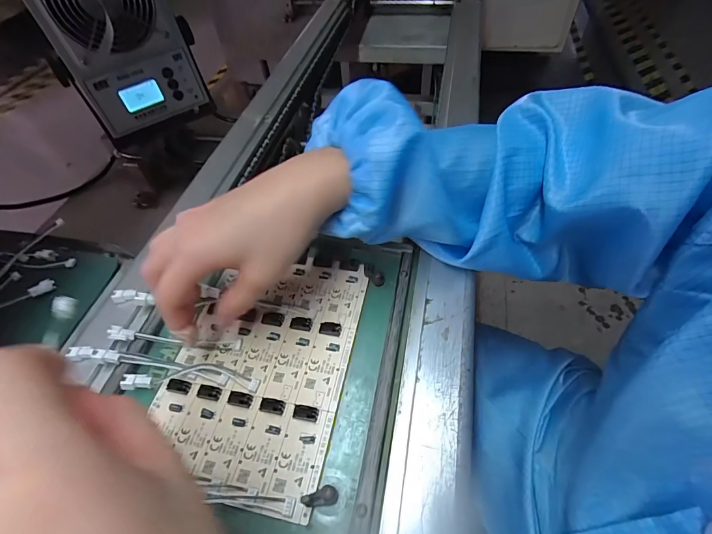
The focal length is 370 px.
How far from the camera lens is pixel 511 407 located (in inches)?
17.41

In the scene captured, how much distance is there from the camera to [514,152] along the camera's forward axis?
0.292 metres

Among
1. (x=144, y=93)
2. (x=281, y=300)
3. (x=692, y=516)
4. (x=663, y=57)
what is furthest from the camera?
(x=663, y=57)

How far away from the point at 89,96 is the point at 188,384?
454mm

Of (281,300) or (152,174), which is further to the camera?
(152,174)

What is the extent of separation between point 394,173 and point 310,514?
0.687 feet

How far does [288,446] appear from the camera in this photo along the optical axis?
24.6 centimetres

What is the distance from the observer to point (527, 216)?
326mm

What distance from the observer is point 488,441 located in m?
0.433

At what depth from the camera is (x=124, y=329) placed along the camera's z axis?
0.941 feet

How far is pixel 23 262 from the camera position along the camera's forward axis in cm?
36.0

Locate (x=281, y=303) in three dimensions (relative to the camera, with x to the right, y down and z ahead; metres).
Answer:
(-0.061, 0.030, 0.310)

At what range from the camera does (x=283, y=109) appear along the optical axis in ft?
1.677

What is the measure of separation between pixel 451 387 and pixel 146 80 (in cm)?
56.4

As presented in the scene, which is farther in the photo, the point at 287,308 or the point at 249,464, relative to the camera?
the point at 287,308

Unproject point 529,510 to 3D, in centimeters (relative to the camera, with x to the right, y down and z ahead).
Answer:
(17.2, 24.1, 37.0)

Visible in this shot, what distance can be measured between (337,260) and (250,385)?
12.9 cm

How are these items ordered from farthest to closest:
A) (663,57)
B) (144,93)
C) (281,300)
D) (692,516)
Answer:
(663,57) → (144,93) → (281,300) → (692,516)

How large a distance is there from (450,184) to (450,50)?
686 millimetres

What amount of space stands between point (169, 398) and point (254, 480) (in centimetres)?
8.7

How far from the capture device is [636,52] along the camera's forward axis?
171.1cm

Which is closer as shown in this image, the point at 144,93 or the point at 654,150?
the point at 654,150

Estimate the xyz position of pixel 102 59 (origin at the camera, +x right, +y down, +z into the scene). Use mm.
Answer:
(-320, -262, 472)
